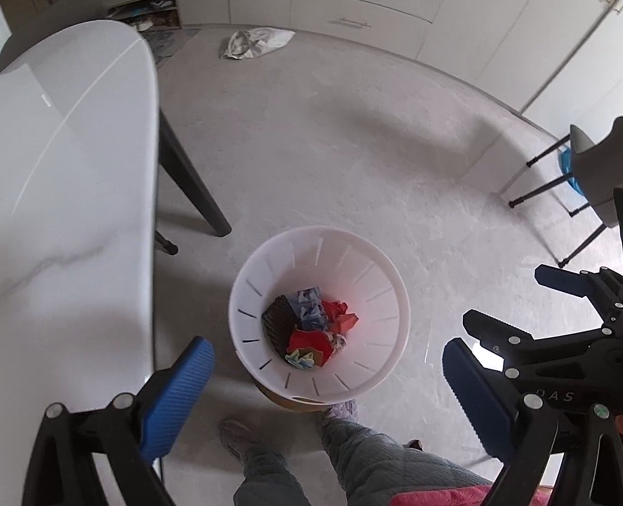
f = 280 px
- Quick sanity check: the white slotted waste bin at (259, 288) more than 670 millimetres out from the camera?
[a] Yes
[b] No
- [b] No
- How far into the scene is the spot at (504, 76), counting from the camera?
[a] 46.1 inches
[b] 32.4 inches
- [a] 46.1 inches
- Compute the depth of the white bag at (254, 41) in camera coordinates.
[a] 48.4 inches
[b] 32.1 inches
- [a] 48.4 inches
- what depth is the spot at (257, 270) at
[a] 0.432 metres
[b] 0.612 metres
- [a] 0.432 metres
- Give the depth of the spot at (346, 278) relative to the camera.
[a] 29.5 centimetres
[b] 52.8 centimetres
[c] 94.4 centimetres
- [b] 52.8 centimetres
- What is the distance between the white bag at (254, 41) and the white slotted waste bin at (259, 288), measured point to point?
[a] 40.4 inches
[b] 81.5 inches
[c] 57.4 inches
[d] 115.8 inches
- [c] 57.4 inches
